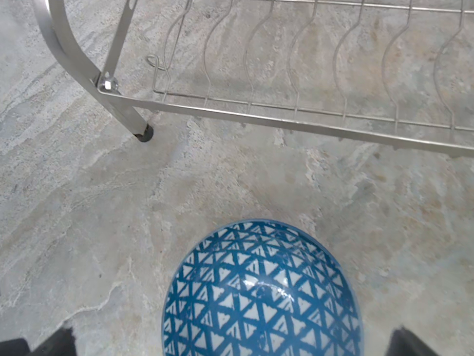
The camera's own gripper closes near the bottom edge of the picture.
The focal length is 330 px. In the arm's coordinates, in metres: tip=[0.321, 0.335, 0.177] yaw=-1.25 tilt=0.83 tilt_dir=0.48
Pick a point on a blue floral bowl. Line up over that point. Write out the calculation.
Blue floral bowl: at (262, 320)
Going straight down, the gripper lands at: (264, 321)
Error right in the image ≈ -0.002 m
Error up in the image ≈ 0.001 m
Image right, in the arm's axes = (cos(yaw), sin(yaw)) = (cos(-1.25), sin(-1.25)) = (0.315, -0.949)
Image up, in the arm's axes = (-sin(yaw), cos(yaw)) = (0.949, 0.315)
Move = error right × image right + error up × image up = -0.002 × (0.315, -0.949) + 0.001 × (0.949, 0.315) = (0.000, 0.002) m
New position = tip + move = (0.321, 0.335) + (0.000, 0.002) = (0.321, 0.337) m
Distance to move = √(0.000² + 0.002²) = 0.002 m
Lined up before the move (within 0.02 m)? 0.002 < 0.02, so yes
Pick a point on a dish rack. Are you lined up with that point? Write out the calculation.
Dish rack: at (362, 110)
Going straight down, the gripper lands at: (264, 321)
Error right in the image ≈ 0.080 m
Error up in the image ≈ 0.151 m
Image right, in the arm's axes = (cos(yaw), sin(yaw)) = (cos(-1.25), sin(-1.25)) = (0.315, -0.949)
Image up, in the arm's axes = (-sin(yaw), cos(yaw)) = (0.949, 0.315)
Move = error right × image right + error up × image up = 0.080 × (0.315, -0.949) + 0.151 × (0.949, 0.315) = (0.168, -0.028) m
New position = tip + move = (0.321, 0.335) + (0.168, -0.028) = (0.489, 0.307) m
Distance to move = √(0.168² + (-0.028)²) = 0.170 m
Lined up (within 0.02 m)? 0.170 ≥ 0.02, so no
